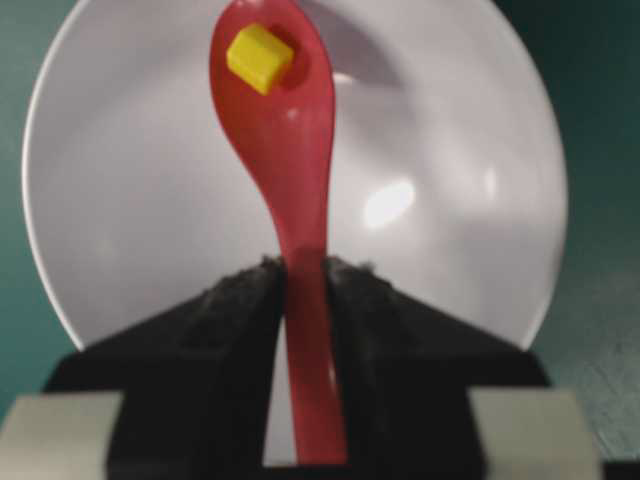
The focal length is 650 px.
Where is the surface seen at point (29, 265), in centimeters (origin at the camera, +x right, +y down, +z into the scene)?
(-12.8, 0.7, 28.9)

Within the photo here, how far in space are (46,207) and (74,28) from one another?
0.185ft

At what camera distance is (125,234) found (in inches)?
8.93

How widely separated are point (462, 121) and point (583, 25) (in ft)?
0.178

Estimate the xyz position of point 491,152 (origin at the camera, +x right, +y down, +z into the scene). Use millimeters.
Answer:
(52, -29, 194)

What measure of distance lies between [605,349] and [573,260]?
0.119ft

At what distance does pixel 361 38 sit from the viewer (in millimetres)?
209

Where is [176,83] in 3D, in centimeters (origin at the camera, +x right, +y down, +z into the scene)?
(-4.9, -5.8, 22.8)

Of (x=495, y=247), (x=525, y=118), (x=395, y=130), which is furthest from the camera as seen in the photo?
(x=395, y=130)

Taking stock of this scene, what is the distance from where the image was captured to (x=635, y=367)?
0.781 feet

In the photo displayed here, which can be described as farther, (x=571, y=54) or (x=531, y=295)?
(x=571, y=54)

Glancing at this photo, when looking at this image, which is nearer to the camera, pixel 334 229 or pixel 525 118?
pixel 525 118

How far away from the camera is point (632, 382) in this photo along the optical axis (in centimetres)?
24.0

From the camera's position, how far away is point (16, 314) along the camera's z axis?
0.978 ft

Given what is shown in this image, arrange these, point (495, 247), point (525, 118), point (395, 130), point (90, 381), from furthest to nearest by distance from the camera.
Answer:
1. point (395, 130)
2. point (495, 247)
3. point (525, 118)
4. point (90, 381)

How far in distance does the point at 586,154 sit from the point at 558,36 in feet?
0.133

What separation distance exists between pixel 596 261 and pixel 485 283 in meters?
0.060

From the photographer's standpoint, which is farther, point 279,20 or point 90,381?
point 279,20

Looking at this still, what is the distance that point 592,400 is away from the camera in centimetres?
24.5

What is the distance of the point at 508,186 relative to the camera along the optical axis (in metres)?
0.187

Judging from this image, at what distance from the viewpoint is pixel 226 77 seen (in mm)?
181

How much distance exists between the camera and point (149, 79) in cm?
22.1

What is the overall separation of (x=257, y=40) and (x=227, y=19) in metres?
0.014
